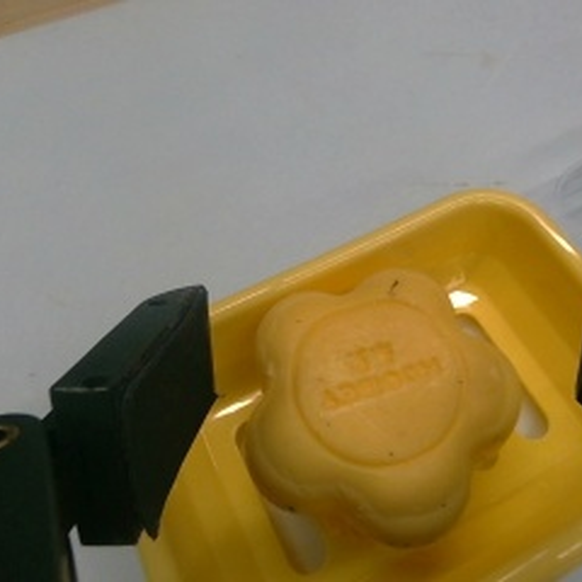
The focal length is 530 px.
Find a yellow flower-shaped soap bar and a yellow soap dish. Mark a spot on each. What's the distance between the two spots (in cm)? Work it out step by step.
Yellow flower-shaped soap bar: pixel (384, 415), depth ~ 11.1 cm
Yellow soap dish: pixel (561, 498), depth ~ 13.5 cm
Gap across the image ~ 5.5 cm
Depth gap = 13.5 - 11.1 = 2.4 cm
Distance = sqrt(gap across the image**2 + depth gap**2) = sqrt(5.5**2 + 2.4**2) = 6.0 cm
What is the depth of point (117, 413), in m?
0.064
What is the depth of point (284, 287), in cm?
13.8
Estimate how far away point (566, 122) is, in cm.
21.3
